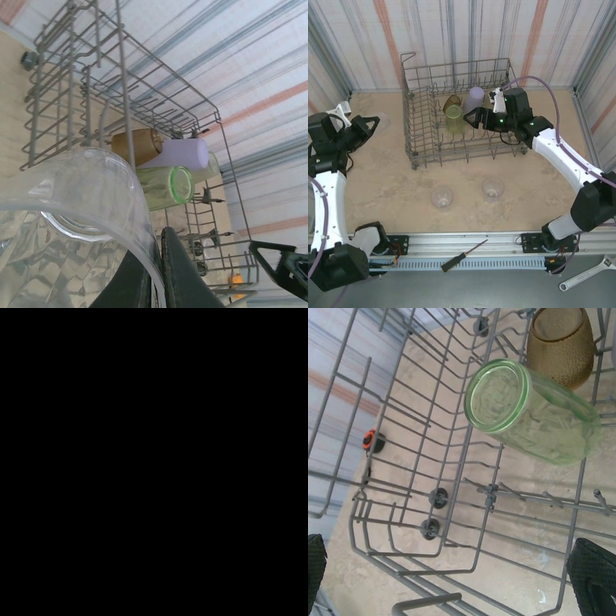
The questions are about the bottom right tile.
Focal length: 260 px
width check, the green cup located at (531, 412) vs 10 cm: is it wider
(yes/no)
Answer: No.
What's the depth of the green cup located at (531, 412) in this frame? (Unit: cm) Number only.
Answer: 19.6
